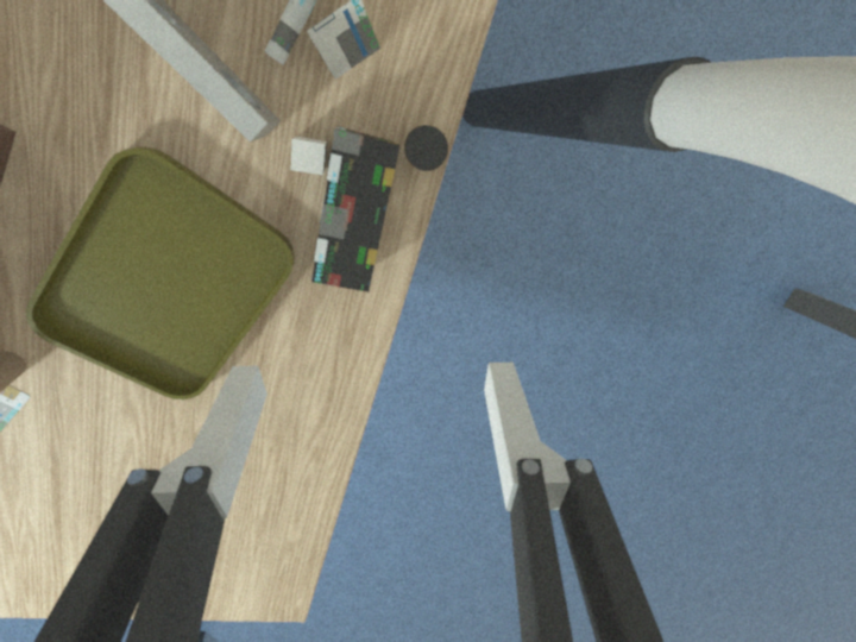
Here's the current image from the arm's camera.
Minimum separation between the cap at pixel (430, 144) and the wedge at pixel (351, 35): 0.07 m
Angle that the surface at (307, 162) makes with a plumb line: 90 degrees
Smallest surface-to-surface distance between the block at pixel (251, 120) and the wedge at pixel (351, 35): 0.06 m
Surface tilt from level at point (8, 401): 0 degrees
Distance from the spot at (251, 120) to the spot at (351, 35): 0.12 m
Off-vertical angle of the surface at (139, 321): 90 degrees
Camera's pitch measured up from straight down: 27 degrees
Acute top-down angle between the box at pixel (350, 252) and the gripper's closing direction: 76 degrees
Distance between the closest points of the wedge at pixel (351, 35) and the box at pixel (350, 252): 0.04 m
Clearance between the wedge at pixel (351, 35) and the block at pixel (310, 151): 0.06 m
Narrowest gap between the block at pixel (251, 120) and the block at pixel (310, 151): 0.02 m
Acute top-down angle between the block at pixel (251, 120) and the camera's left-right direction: 48 degrees
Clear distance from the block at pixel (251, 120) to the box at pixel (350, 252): 0.05 m
